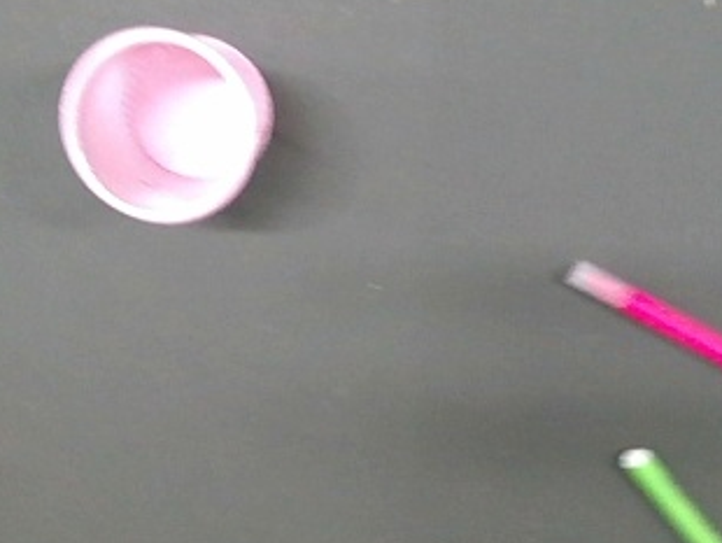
Does a 40 mm opening suffice to grasp the pink cup at x=166, y=110 across its width? No
Estimate the true distance between the pink cup at x=166, y=110 and the green marker at x=643, y=467. Approximately 358 mm
